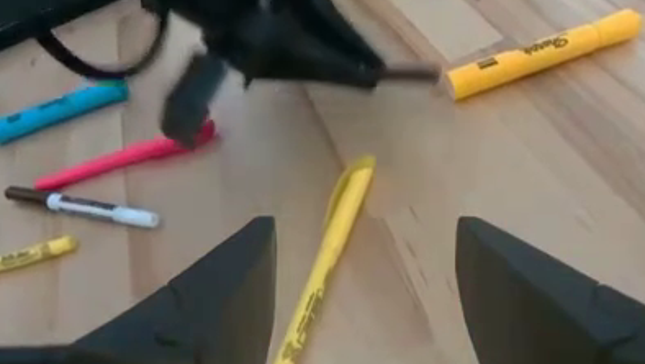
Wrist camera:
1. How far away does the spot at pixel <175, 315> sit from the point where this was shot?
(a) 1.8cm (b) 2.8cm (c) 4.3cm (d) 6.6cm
d
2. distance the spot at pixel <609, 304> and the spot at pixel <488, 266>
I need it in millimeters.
21mm.
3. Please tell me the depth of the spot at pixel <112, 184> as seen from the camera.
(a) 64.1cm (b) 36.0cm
b
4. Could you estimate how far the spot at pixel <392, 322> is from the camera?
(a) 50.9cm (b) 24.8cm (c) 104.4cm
b
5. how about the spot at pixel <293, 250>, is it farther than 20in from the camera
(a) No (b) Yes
a
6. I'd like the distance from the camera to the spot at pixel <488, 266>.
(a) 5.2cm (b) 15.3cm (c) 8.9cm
c
